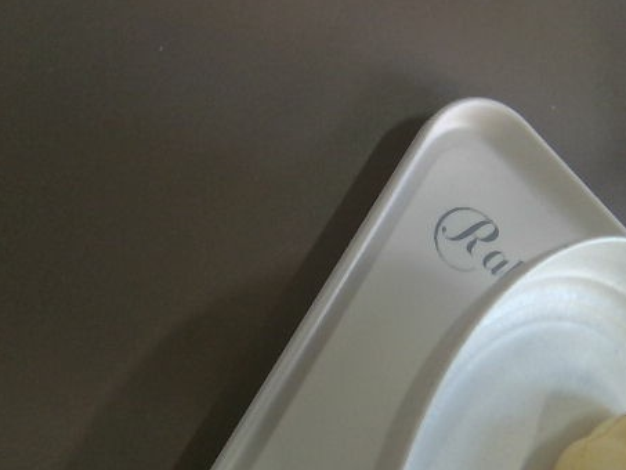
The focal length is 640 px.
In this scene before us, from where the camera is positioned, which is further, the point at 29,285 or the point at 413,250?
the point at 413,250

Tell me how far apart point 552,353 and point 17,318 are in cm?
17.2

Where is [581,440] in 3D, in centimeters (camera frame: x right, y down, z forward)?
(9.0, 6.9, 21.3)

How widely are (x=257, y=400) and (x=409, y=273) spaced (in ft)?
0.273

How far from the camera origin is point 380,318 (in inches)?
10.02

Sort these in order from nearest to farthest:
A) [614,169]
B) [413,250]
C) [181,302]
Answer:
[181,302], [413,250], [614,169]

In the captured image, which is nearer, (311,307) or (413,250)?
(311,307)

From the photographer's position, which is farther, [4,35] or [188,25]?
[188,25]

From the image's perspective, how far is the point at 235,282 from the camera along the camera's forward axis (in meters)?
0.229

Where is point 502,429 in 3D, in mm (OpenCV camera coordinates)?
(61, 62, 203)

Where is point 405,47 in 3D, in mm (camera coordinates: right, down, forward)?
(40, -80, 282)

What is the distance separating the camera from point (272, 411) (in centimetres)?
22.8

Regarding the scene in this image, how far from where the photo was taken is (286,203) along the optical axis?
24.2cm

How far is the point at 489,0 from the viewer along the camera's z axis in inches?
12.49

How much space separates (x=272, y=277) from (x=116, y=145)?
0.071m

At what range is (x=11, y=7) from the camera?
0.206 metres

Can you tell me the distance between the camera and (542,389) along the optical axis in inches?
8.33

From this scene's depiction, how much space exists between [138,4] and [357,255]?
0.393 feet

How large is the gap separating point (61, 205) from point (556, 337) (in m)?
0.167

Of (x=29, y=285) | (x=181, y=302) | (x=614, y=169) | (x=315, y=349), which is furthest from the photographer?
(x=614, y=169)

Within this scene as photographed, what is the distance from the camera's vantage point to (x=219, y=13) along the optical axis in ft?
0.784

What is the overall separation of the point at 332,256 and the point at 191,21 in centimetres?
9.9

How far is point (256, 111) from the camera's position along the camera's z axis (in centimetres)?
24.1
